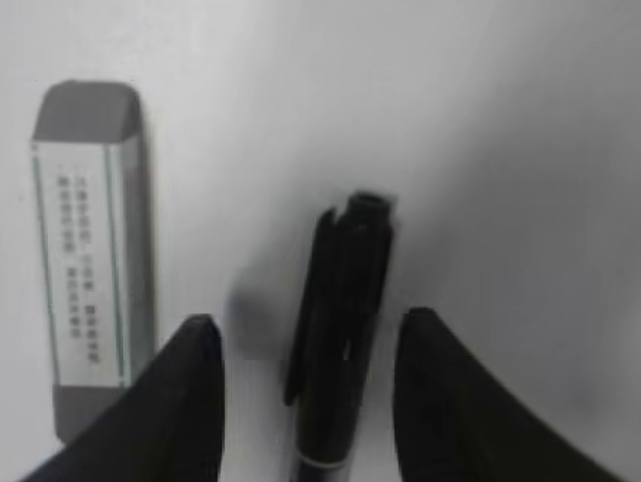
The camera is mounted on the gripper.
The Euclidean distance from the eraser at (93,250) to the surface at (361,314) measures 4.8 centimetres.
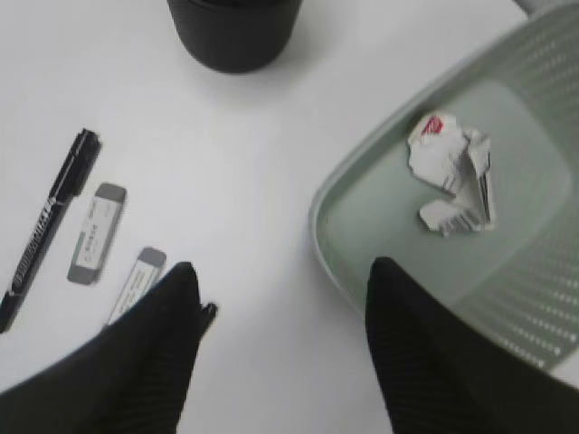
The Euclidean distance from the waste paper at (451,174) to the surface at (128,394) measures 27.4 centimetres.
